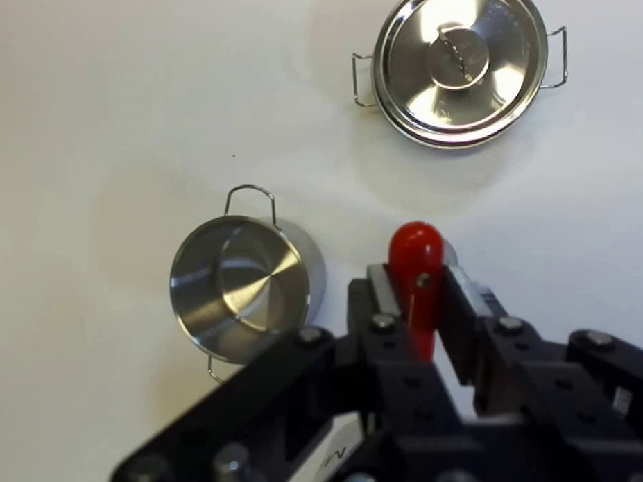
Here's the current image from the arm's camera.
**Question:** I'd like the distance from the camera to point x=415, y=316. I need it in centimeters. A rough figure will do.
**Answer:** 17 centimeters.

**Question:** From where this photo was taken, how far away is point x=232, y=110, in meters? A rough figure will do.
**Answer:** 0.40 meters.

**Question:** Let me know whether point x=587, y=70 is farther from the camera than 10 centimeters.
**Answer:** Yes.

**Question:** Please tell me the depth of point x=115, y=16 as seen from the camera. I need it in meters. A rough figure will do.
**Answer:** 0.42 meters.

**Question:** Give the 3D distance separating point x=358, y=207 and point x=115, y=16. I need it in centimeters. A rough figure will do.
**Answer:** 26 centimeters.

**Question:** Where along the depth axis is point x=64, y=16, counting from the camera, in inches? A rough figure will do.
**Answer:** 17 inches.

